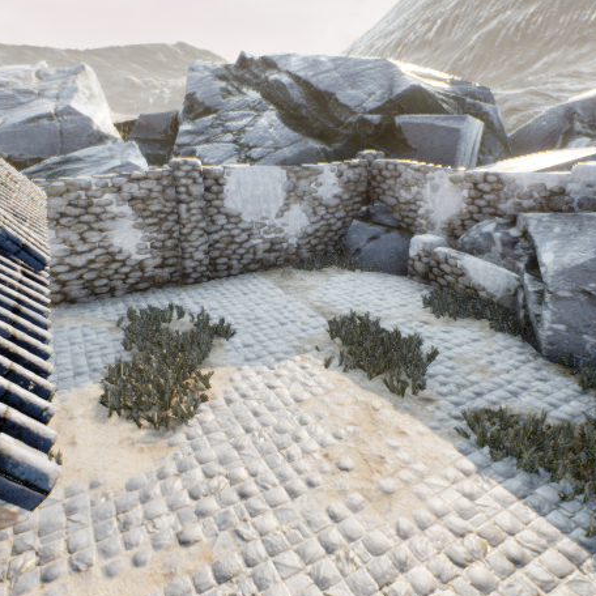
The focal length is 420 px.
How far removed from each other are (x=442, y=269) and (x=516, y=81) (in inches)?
1928

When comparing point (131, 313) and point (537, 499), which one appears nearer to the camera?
point (537, 499)

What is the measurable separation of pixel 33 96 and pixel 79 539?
67.4 feet

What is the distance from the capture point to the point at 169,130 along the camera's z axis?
19976 mm

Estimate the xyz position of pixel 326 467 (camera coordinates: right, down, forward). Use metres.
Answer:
(0.34, 2.09, 5.31)

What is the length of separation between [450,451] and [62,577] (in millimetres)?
4535

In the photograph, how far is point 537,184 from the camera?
9203 millimetres

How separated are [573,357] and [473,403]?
2389 mm

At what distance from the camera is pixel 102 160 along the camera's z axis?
47.1ft

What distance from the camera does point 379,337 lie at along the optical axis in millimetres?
8100

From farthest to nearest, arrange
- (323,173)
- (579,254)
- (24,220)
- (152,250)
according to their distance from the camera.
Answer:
(323,173) → (152,250) → (579,254) → (24,220)

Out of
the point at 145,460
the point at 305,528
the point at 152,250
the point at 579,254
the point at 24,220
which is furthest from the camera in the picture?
the point at 152,250

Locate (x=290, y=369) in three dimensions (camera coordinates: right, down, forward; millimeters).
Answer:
(-139, 1228, 7384)

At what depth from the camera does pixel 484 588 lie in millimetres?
3996

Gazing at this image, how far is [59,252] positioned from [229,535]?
7773 millimetres

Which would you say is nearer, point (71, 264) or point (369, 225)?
point (71, 264)

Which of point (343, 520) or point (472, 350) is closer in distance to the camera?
point (343, 520)

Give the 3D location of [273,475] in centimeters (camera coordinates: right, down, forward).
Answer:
(-30, 214, 518)

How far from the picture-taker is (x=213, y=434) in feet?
19.1

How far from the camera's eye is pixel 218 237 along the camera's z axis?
1130cm

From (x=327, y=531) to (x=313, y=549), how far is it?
26 cm

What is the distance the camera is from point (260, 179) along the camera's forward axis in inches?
447

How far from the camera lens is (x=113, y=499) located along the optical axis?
4811mm
